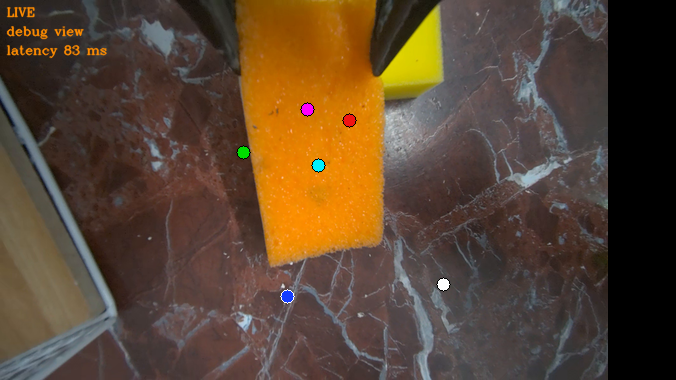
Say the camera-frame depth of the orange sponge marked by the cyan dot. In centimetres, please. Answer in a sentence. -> The depth of the orange sponge marked by the cyan dot is 10.4 cm.
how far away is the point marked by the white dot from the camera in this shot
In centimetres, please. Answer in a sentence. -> The distance from the camera to the point marked by the white dot is 15.7 cm.
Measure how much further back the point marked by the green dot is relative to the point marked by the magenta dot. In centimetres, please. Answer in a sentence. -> Along the depth axis, the point marked by the green dot lies beyond the point marked by the magenta dot by 4.1 cm.
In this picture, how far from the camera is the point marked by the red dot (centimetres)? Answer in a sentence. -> From where the picture was taken, the point marked by the red dot is about 10.0 cm away.
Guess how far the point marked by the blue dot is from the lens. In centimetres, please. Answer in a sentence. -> The estimated depth of the point marked by the blue dot from the camera is 14.4 cm.
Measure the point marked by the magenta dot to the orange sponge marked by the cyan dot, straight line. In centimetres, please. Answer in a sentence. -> Going straight from the point marked by the magenta dot to the orange sponge marked by the cyan dot covers 2.5 cm.
